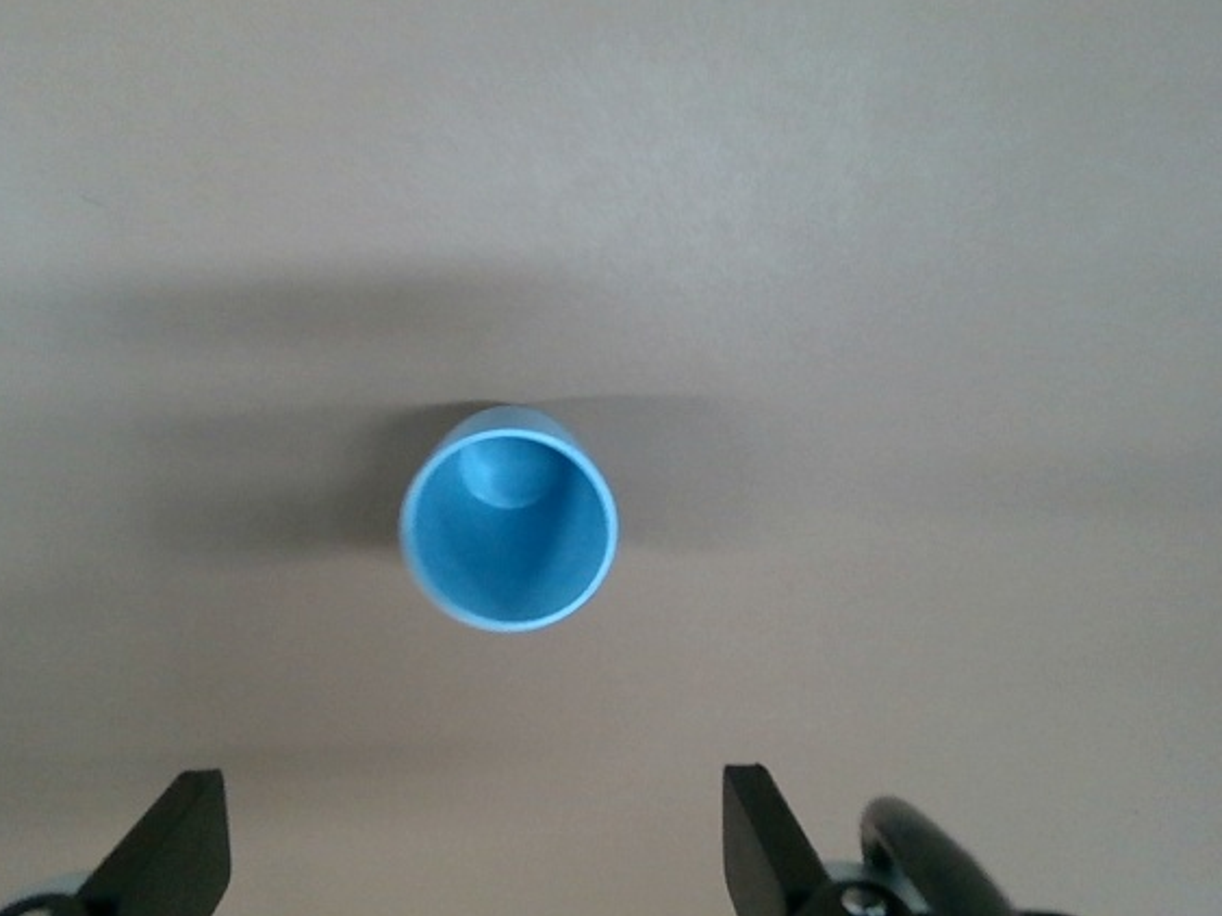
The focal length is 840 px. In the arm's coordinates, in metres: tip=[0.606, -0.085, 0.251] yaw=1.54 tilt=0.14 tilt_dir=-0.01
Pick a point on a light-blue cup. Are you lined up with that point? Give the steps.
Light-blue cup: pixel (511, 519)
Spot straight below the gripper: (503, 462)
Gap right in the image ≈ 0.004 m
Gap up in the image ≈ -0.026 m
Image right, in the arm's axes = (cos(yaw), sin(yaw)) = (cos(1.54), sin(1.54)) = (0.031, 1.000)
Image up, in the arm's axes = (-sin(yaw), cos(yaw)) = (-1.000, 0.031)
Move = gap right × image right + gap up × image up = 0.004 × (0.031, 1.000) + (-0.026) × (-1.000, 0.031) = (0.026, 0.003) m
Goal = tip + move = (0.606, -0.085) + (0.026, 0.003) = (0.632, -0.082) m
Distance to move = √(0.026² + 0.003²) = 0.026 m
Lined up (within 0.02 m)? 0.026 ≥ 0.02, so no
